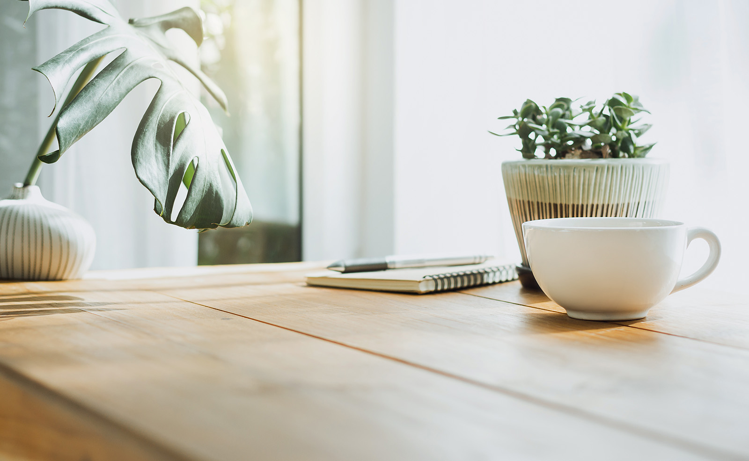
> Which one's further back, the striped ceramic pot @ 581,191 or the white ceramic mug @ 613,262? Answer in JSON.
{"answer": "striped ceramic pot"}
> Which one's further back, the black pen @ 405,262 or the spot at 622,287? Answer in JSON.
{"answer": "black pen @ 405,262"}
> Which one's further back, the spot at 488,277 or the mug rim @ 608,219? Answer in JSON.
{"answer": "spot at 488,277"}
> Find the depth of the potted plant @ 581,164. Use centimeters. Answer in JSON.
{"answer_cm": 58.5}
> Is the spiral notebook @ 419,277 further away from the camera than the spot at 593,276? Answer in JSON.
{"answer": true}
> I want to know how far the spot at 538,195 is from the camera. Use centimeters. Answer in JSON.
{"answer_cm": 60.9}
